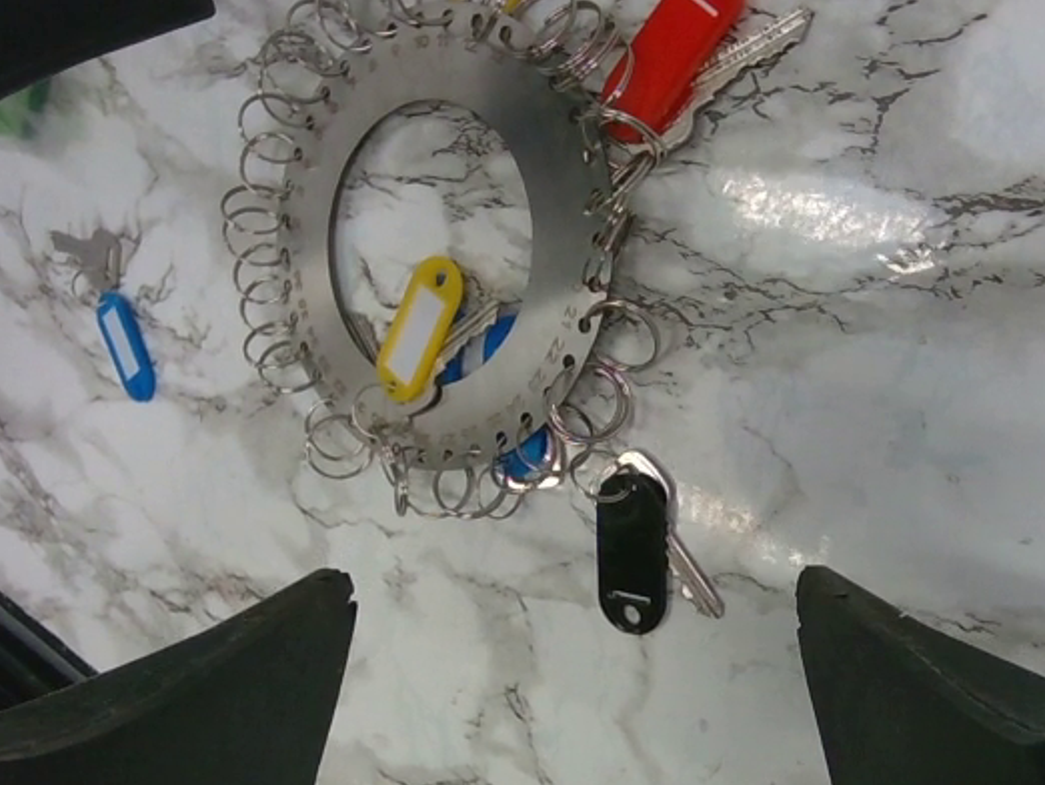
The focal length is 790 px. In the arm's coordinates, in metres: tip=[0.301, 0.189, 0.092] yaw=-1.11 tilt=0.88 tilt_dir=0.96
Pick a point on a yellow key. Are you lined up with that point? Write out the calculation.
Yellow key: pixel (433, 295)
Where the gripper would land if lowered straight down: (722, 518)
Gap right in the picture ≈ -0.090 m
Gap up in the picture ≈ 0.065 m
Picture right, in the arm's axes = (cos(yaw), sin(yaw)) = (cos(-1.11), sin(-1.11)) = (0.445, -0.896)
Picture up, in the arm's axes = (-sin(yaw), cos(yaw)) = (0.896, 0.445)
Move = gap right × picture right + gap up × picture up = -0.090 × (0.445, -0.896) + 0.065 × (0.896, 0.445) = (0.018, 0.110) m
Goal = tip + move = (0.301, 0.189) + (0.018, 0.110) = (0.319, 0.299) m
Length of the move = √(0.018² + 0.110²) = 0.111 m
Lined up (within 0.02 m)? 0.111 ≥ 0.02, so no
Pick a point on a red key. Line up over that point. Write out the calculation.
Red key: pixel (683, 31)
Where the gripper would land if lowered straight down: (722, 518)
Gap right in the picture ≈ -0.007 m
Gap up in the picture ≈ 0.124 m
Picture right, in the arm's axes = (cos(yaw), sin(yaw)) = (cos(-1.11), sin(-1.11)) = (0.445, -0.896)
Picture up, in the arm's axes = (-sin(yaw), cos(yaw)) = (0.896, 0.445)
Move = gap right × picture right + gap up × picture up = -0.007 × (0.445, -0.896) + 0.124 × (0.896, 0.445) = (0.108, 0.061) m
Goal = tip + move = (0.301, 0.189) + (0.108, 0.061) = (0.409, 0.250) m
Length of the move = √(0.108² + 0.061²) = 0.124 m
Lined up before moving (within 0.02 m)? 0.124 ≥ 0.02, so no
